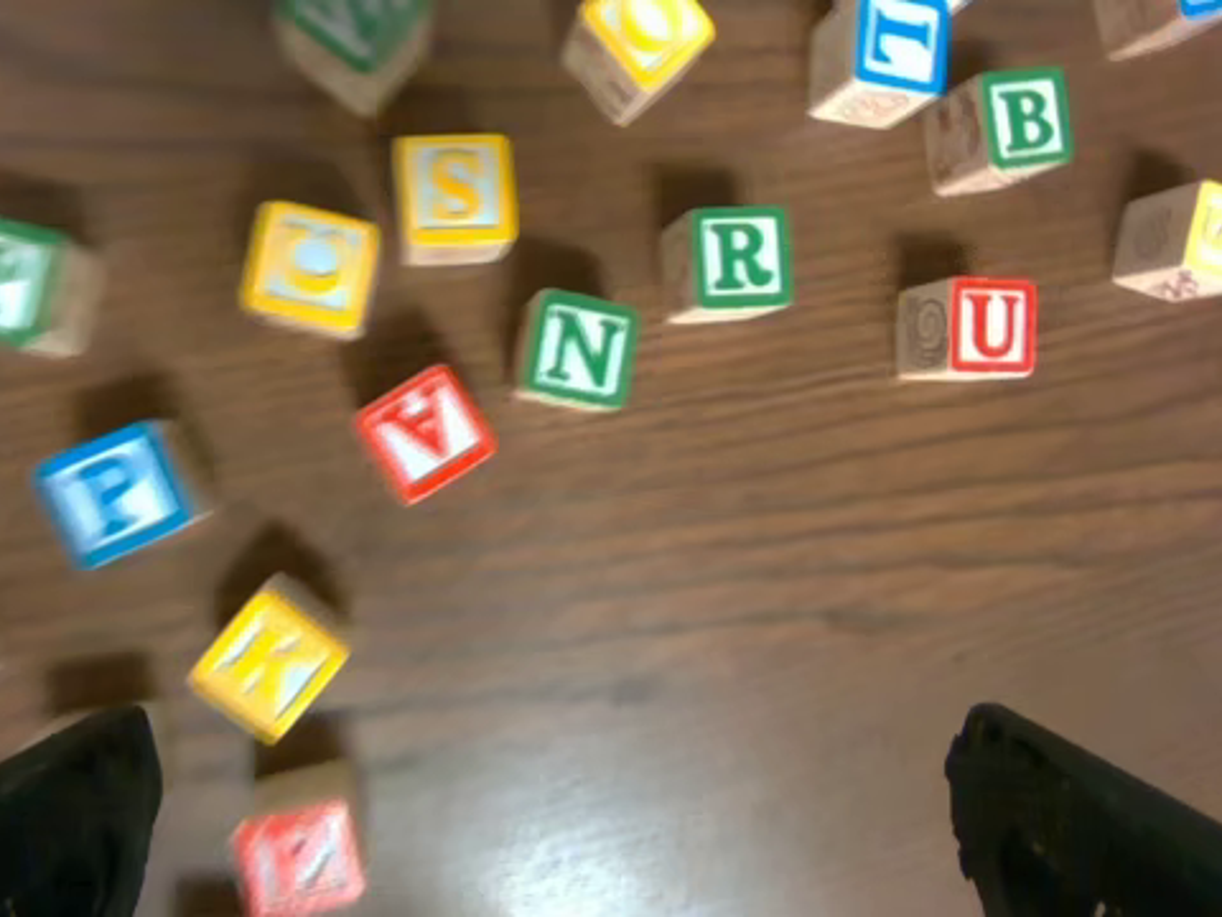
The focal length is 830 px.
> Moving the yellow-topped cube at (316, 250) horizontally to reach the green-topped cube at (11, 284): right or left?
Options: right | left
left
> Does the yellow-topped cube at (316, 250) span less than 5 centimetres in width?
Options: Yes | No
Yes
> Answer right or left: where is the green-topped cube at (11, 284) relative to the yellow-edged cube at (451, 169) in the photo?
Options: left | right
left
